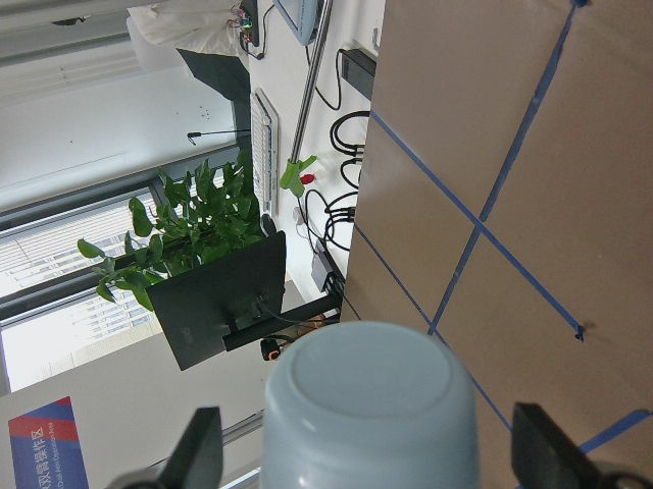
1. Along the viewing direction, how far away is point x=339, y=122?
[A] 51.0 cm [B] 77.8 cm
[B]
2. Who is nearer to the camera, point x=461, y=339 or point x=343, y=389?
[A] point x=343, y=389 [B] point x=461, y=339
[A]
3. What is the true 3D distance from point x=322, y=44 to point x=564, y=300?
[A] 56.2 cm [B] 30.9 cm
[A]
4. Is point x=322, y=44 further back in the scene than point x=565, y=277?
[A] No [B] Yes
[B]
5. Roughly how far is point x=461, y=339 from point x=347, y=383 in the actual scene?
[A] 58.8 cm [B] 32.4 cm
[A]
